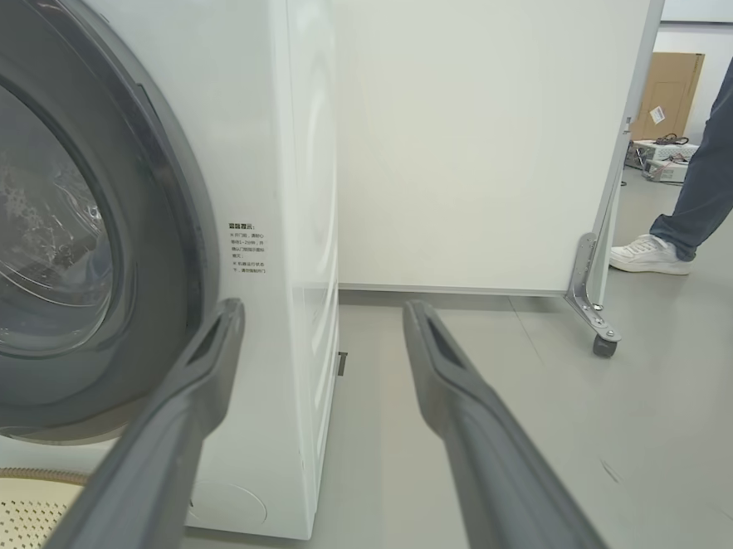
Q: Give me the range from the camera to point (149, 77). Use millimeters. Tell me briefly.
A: 254 millimetres.
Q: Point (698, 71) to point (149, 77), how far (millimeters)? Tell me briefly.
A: They're about 3417 millimetres apart.
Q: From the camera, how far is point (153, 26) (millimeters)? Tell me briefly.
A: Somewhere near 239 millimetres.
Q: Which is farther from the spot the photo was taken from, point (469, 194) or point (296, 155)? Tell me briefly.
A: It's point (469, 194).
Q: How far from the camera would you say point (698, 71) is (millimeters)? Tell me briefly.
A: 2678 millimetres or so.
